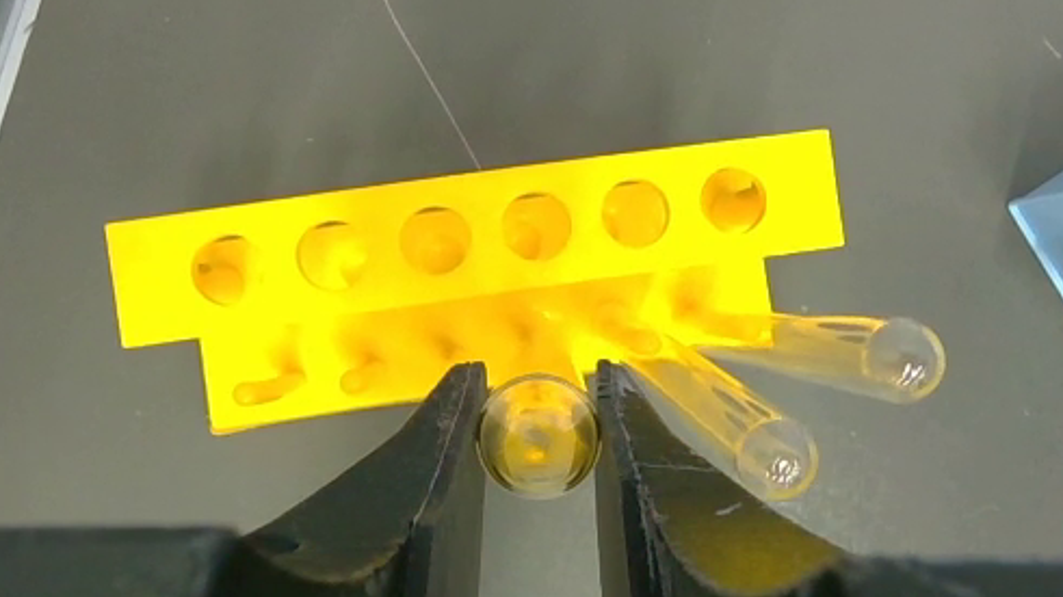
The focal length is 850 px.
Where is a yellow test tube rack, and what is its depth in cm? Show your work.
Position in the image: (479, 223)
Edges: (121, 334), (843, 235)
Size in pixels = √((843 − 121)² + (334 − 235)²) = 729 px
Physical size ≈ 22.7 cm
Distance = focal length × physical size / size in pixels = 850 × 22.7 / 729 = 26.5 cm
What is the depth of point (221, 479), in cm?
34.4
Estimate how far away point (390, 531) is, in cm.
7.8
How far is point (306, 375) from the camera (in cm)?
33.4
